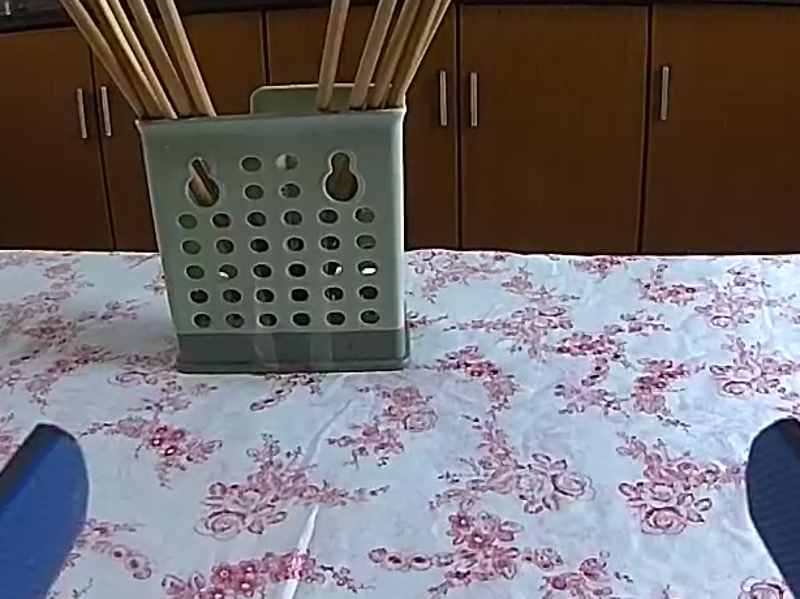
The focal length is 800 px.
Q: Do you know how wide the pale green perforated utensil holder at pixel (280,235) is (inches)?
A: Edge to edge, the pale green perforated utensil holder at pixel (280,235) spans 4.9in.
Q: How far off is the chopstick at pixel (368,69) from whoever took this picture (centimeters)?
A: The depth of the chopstick at pixel (368,69) is 35.3cm.
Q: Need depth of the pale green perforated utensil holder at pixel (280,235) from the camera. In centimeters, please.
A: The range from the camera to the pale green perforated utensil holder at pixel (280,235) is 38.9cm.
